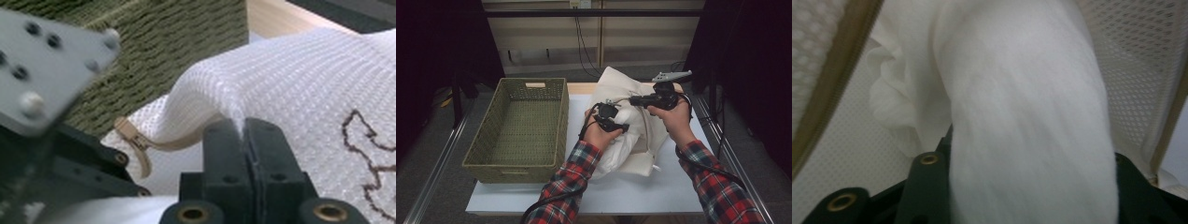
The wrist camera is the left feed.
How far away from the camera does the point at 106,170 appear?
7.34 inches

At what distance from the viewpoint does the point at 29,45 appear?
0.132 meters

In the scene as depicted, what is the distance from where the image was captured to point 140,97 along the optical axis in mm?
373

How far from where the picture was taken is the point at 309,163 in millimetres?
136

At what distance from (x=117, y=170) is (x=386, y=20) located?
5.310 ft

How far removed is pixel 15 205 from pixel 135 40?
0.740 ft

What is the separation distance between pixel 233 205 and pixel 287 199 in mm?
11

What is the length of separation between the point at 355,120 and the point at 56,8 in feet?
1.618

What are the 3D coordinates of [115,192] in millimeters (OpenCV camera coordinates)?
(-37, 36, 175)

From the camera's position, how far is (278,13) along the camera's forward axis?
0.534 m

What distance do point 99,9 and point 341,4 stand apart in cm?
137.8

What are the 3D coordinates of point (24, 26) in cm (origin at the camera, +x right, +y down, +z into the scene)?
(-5.9, -2.9, 13.5)

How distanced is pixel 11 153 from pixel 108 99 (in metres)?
0.221

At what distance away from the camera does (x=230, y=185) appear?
3.14 inches

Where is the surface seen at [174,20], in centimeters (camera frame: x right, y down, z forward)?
(-2.1, -8.3, 35.8)

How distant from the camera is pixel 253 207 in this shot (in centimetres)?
8.3

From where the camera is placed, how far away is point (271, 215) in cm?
8.0

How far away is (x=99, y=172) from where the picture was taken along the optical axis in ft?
0.583

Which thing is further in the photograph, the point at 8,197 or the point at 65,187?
the point at 65,187
